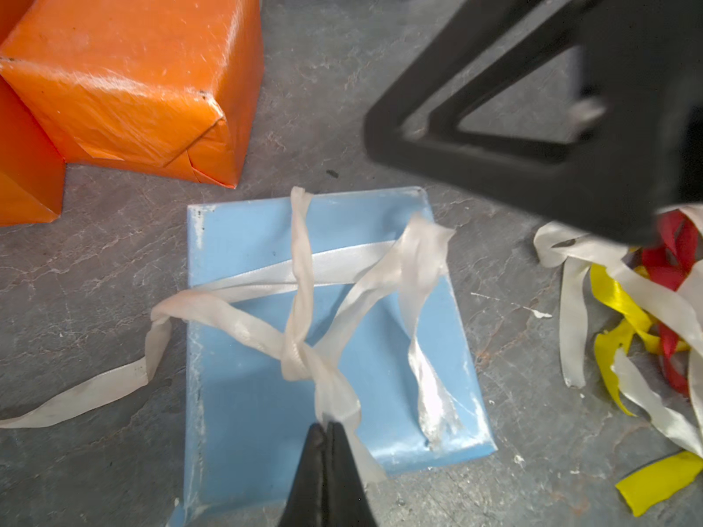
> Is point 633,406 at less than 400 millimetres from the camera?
yep
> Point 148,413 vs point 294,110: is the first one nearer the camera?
yep
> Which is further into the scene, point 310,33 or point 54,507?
point 310,33
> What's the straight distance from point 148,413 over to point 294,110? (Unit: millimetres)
261 millimetres
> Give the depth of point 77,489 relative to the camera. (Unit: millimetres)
153 millimetres
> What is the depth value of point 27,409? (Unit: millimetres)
160 millimetres
